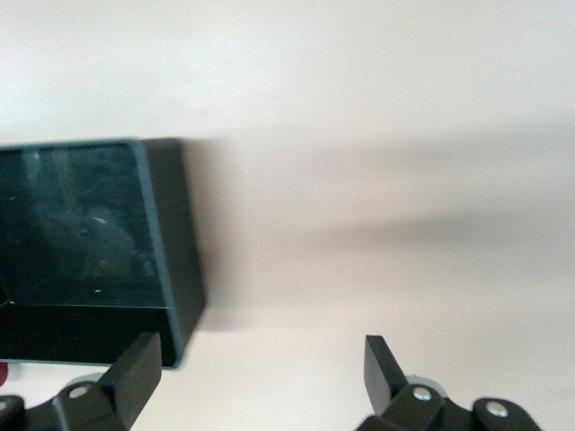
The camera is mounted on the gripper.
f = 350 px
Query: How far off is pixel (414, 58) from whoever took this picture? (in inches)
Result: Approx. 13.0 in.
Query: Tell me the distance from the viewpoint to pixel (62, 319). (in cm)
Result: Approx. 42.5 cm.
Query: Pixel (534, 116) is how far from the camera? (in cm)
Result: Approx. 32.9 cm.
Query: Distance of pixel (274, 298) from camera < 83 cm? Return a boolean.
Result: True
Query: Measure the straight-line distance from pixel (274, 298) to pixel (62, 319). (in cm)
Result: Approx. 26.3 cm.
